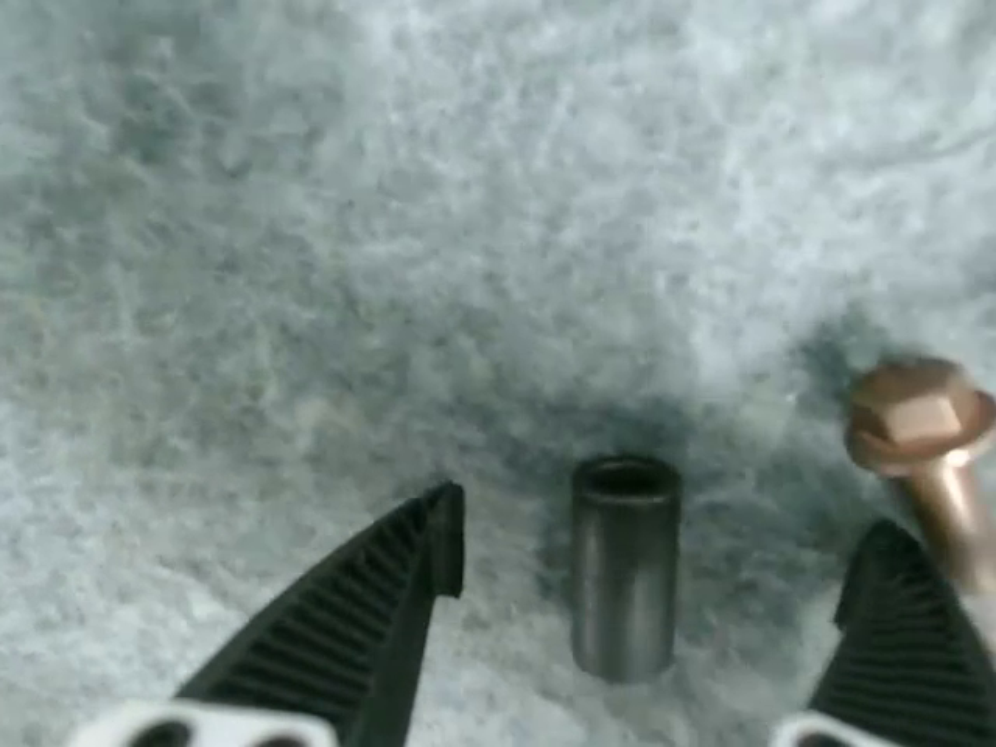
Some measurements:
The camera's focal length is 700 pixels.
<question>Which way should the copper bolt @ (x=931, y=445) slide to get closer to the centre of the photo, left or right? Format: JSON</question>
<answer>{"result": "left"}</answer>
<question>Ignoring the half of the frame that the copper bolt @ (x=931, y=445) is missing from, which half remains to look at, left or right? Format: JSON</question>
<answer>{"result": "right"}</answer>
